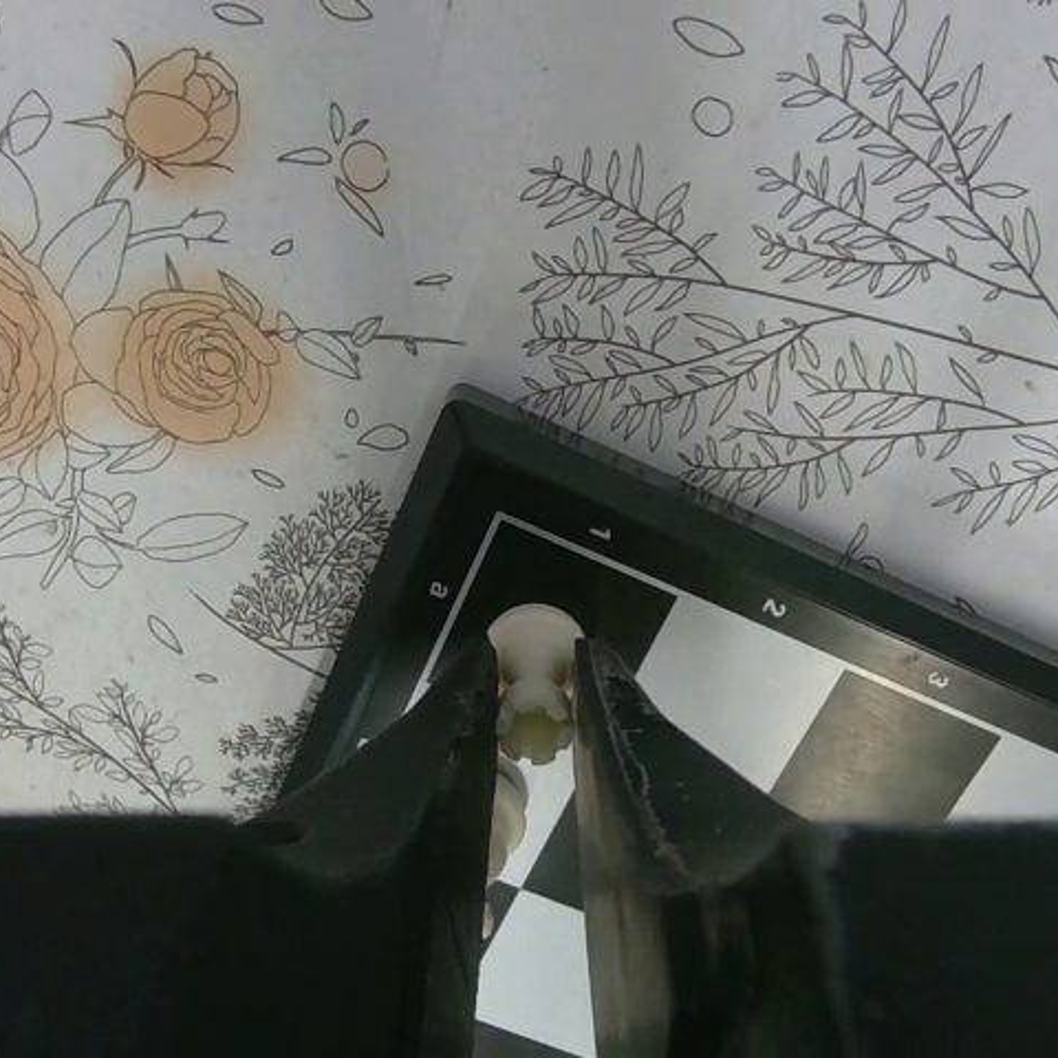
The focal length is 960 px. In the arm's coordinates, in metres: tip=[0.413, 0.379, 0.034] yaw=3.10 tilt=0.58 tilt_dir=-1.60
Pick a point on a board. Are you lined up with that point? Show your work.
Board: pixel (900, 717)
Where the gripper would land: (537, 655)
Gap right in the image ≈ 0.062 m
Gap up in the image ≈ -0.016 m
Image right, in the arm's axes = (cos(yaw), sin(yaw)) = (cos(3.10), sin(3.10)) = (-0.999, 0.042)
Image up, in the arm's axes = (-sin(yaw), cos(yaw)) = (-0.042, -0.999)
Move = gap right × image right + gap up × image up = 0.062 × (-0.999, 0.042) + (-0.016) × (-0.042, -0.999) = (-0.061, 0.019) m
New position = tip + move = (0.413, 0.379) + (-0.061, 0.019) = (0.352, 0.398) m
Length of the move = √((-0.061)² + 0.019²) = 0.064 m
Lined up (within 0.02 m)? 0.064 ≥ 0.02, so no
